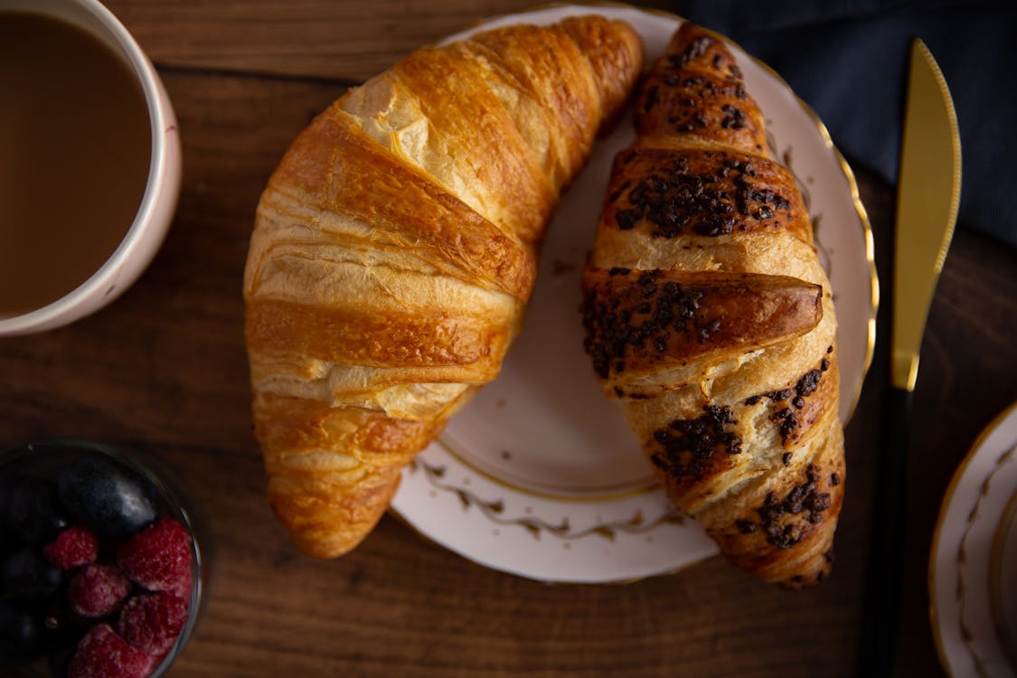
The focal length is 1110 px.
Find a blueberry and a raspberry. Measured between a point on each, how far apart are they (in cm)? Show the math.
Blueberry: pixel (106, 496), depth ~ 29.1 cm
Raspberry: pixel (159, 557), depth ~ 29.2 cm
Offset in the image plane ~ 2.1 cm
Depth offset = 29.2 - 29.1 = 0.1 cm
Total distance = sqrt(offset in the image plane**2 + depth offset**2) = sqrt(2.1**2 + 0.1**2) = 2.1 cm
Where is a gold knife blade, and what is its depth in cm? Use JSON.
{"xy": [924, 207], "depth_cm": 32.4}
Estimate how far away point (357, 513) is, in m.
0.300
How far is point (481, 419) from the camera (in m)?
0.337
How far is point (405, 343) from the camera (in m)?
0.277
